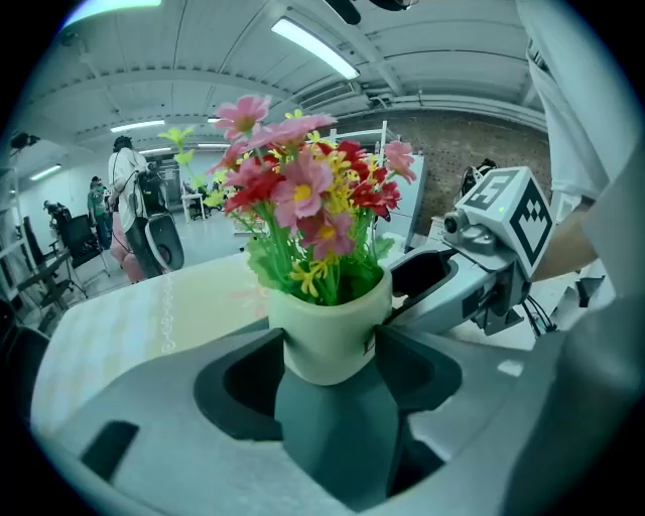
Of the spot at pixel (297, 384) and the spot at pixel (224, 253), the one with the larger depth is the spot at pixel (224, 253).
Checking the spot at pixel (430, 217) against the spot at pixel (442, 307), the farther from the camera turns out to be the spot at pixel (430, 217).
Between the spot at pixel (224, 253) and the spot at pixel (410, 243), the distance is 9.8 feet.
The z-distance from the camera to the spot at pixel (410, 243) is 7.9 feet.
